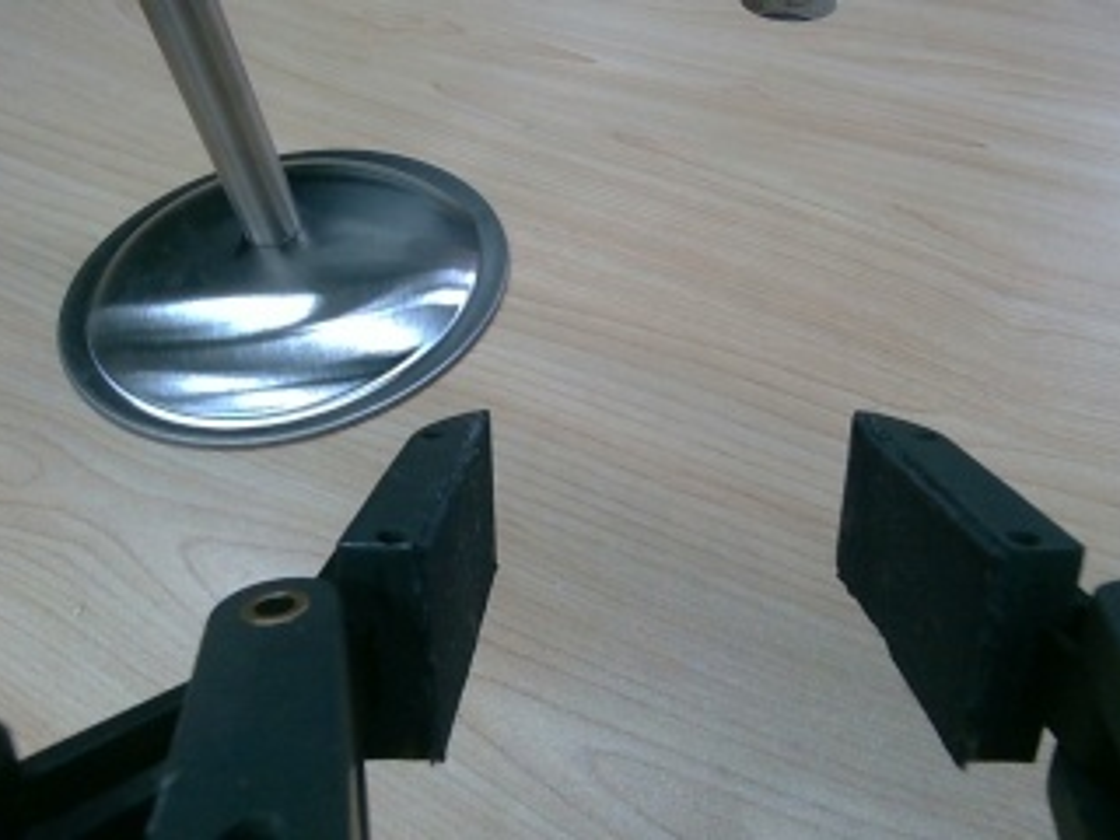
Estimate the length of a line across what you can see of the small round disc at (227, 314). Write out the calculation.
True span ≈ 14.5 cm
Edge pixels: (63, 359), (505, 240)
Apparent span = √((505 - 63)² + (359 - 240)²) = 458 px
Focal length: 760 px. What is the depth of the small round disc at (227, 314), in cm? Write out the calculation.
Depth = focal length · true span / apparent span = 760 · 14.5 / 458 = 24.1 cm
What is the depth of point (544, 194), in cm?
28.9
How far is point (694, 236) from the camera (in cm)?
27.3
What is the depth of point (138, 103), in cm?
33.3
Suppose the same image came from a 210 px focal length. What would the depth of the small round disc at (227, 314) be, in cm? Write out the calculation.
Depth = focal length · true span / apparent span = 210 · 14.5 / 458 = 6.6 cm
